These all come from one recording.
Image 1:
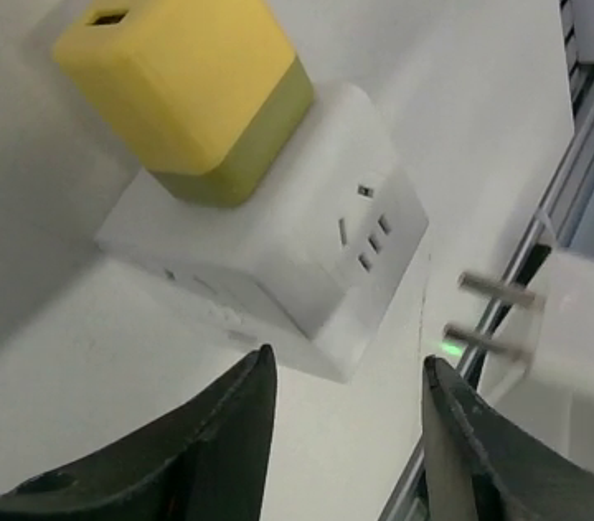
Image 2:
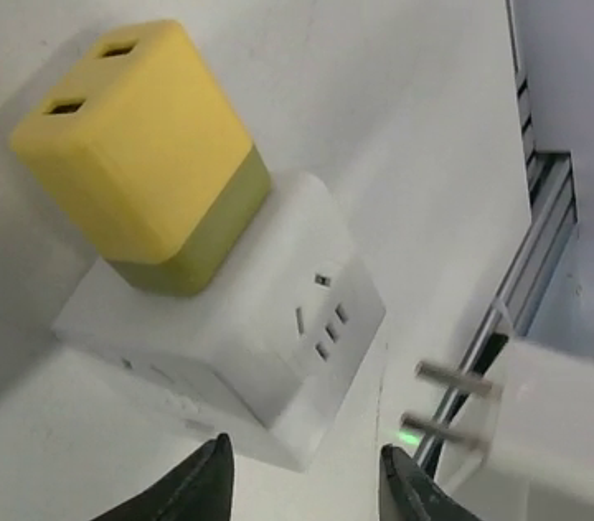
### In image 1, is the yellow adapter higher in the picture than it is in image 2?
yes

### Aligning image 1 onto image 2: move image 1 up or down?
down

